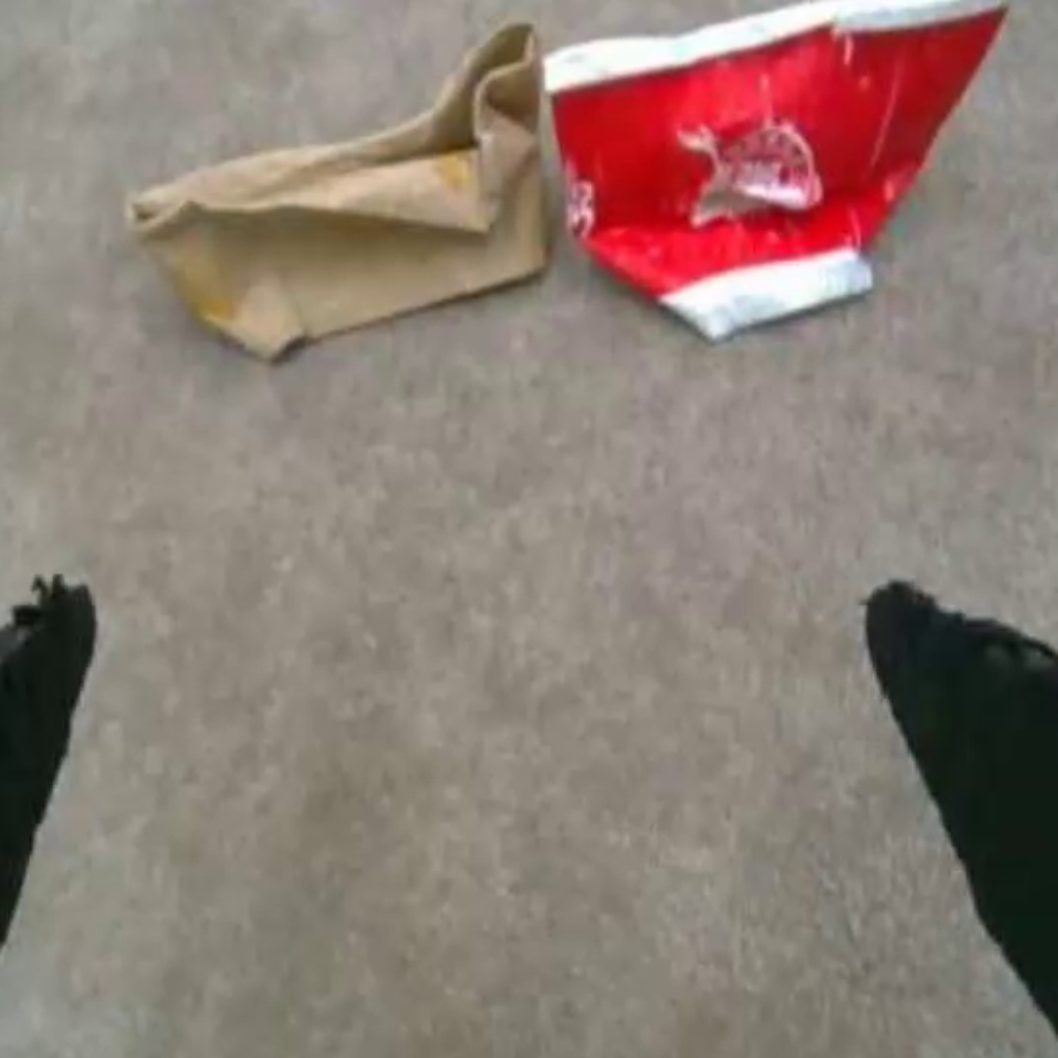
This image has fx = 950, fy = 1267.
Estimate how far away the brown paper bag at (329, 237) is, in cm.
40.6
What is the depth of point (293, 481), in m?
0.405
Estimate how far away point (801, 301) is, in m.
0.381
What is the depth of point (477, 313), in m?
0.425
